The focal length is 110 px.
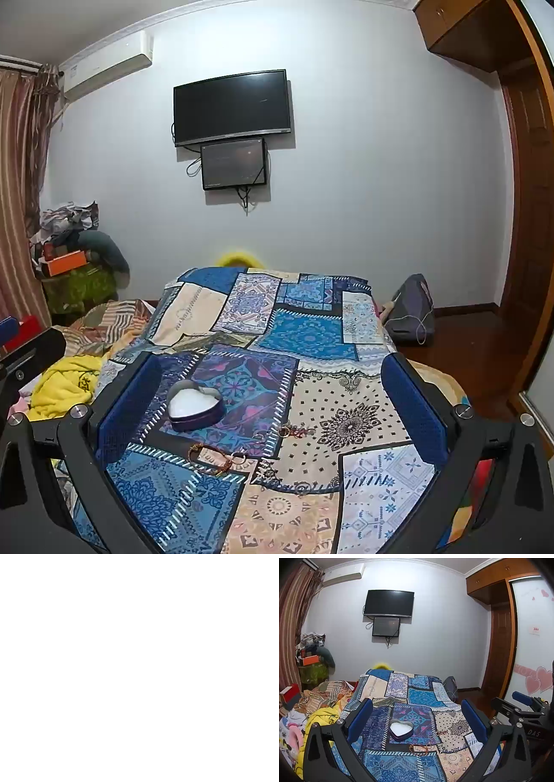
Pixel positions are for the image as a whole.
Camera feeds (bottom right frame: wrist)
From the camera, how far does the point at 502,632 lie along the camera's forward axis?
148.0 centimetres

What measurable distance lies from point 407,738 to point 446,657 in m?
1.637

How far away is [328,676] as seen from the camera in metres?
1.404

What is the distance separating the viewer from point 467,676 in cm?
203.6

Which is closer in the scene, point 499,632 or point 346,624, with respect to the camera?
point 346,624

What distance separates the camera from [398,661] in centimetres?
165.6

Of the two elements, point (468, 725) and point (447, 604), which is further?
point (447, 604)

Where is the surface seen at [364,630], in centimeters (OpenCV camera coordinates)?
(-80.9, -59.6, 140.8)

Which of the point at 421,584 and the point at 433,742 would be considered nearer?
the point at 433,742

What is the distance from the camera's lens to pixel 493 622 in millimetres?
1681

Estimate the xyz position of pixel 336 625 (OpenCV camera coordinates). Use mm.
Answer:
(-1323, -715, 1260)

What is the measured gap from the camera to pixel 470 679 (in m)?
2.089

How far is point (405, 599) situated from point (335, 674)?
1.703 metres

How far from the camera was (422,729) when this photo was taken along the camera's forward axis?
39.8cm

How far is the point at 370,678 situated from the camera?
31.24 inches

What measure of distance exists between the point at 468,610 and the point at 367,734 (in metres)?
2.292

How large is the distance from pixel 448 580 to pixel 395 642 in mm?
1567
